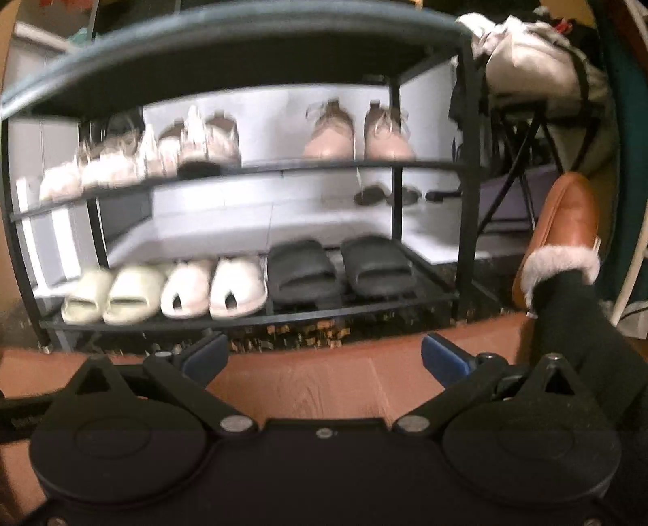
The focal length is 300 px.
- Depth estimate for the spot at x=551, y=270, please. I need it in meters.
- 0.387 meters, roughly.
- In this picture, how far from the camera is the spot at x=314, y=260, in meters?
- 0.489 meters from the camera.
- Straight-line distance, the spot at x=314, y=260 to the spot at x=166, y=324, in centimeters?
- Approximately 25.2 centimeters.
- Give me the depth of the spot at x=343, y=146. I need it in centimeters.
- Maybe 39.6 centimeters.
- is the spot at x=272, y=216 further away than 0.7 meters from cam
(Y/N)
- Y
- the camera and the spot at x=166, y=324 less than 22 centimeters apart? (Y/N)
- N
